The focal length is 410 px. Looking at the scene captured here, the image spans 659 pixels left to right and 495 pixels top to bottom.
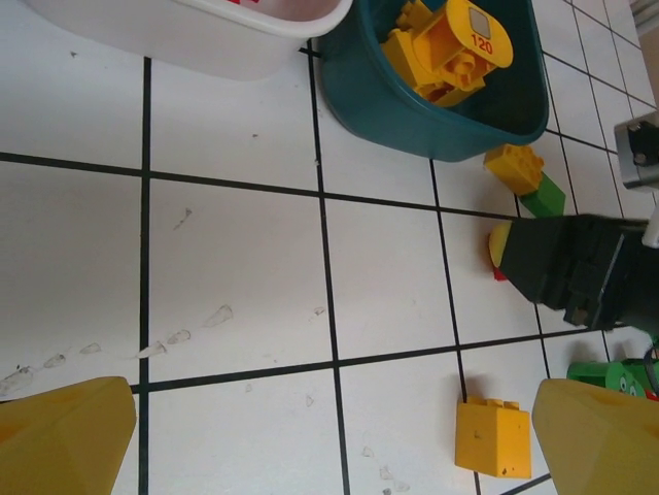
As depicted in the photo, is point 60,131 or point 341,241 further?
point 341,241

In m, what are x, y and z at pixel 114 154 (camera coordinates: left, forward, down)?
(0.101, 0.192, -0.045)

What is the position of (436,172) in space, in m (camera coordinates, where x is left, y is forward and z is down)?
(-0.082, 0.308, -0.058)

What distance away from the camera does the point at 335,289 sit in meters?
0.240

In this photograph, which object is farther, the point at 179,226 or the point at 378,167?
the point at 378,167

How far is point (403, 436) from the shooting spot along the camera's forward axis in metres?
0.241

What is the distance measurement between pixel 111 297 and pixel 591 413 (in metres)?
0.178

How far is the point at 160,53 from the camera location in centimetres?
20.5

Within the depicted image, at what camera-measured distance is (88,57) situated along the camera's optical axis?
0.641ft

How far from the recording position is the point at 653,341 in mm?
428

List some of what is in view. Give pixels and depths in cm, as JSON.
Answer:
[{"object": "counter", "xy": [238, 259], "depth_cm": 21.3}]

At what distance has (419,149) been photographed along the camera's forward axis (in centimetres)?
27.8

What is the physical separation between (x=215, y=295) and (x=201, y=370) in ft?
0.119

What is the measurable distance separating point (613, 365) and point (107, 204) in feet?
1.225

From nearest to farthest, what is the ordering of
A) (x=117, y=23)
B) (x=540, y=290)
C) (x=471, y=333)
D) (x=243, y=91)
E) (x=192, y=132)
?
(x=117, y=23)
(x=192, y=132)
(x=243, y=91)
(x=540, y=290)
(x=471, y=333)

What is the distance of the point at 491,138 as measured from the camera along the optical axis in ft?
0.820

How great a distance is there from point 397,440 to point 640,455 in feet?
0.631

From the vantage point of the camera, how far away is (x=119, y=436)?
0.090m
